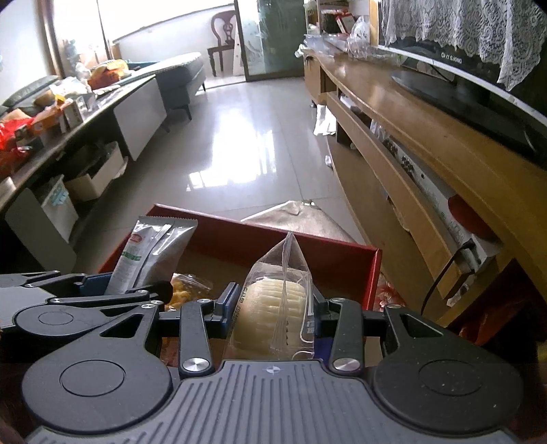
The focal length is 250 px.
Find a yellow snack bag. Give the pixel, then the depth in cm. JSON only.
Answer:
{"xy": [186, 290], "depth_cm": 24.5}

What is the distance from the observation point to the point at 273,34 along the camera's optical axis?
194.9 cm

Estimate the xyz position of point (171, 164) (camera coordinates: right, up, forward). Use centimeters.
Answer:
(-47.4, 31.2, 110.6)

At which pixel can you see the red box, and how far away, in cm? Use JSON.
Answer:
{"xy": [325, 247], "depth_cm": 23.7}

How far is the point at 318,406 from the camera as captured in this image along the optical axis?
0.140ft

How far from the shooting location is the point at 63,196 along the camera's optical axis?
1.864ft

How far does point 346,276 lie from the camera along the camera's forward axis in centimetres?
24.8

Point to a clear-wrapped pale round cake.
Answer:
(273,303)

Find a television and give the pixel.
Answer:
(479, 79)

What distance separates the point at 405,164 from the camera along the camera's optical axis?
0.38 m

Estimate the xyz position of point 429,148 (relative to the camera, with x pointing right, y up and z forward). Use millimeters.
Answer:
(199, 105, 266)

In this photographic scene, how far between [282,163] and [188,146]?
0.55 m

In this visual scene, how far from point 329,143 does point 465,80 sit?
0.50m

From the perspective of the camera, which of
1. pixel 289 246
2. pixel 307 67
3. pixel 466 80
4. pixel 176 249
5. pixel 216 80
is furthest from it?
pixel 216 80

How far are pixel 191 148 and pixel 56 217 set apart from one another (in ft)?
2.58

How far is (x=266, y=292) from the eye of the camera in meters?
0.12

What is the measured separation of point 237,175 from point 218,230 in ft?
2.40

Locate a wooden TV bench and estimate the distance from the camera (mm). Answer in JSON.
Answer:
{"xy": [427, 143], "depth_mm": 276}

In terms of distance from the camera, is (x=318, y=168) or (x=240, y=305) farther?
(x=318, y=168)

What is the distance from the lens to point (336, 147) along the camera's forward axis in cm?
79.1

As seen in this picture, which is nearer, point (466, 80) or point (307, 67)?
point (466, 80)

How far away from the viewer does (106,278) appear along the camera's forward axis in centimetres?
18.0
